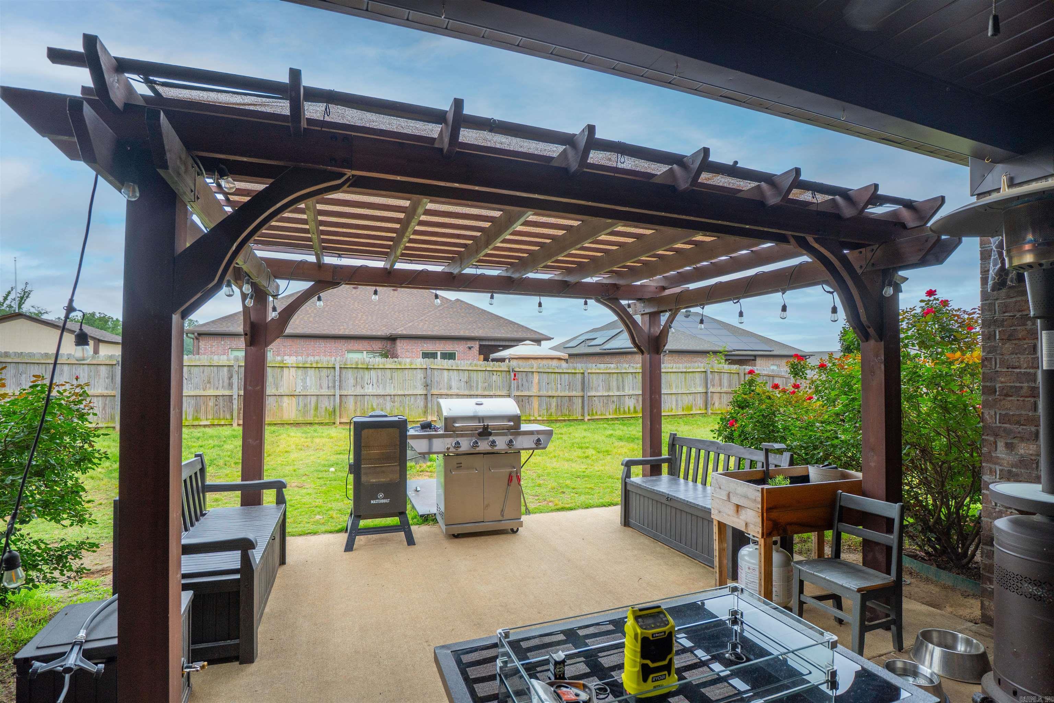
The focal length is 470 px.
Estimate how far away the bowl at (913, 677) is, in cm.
215.7
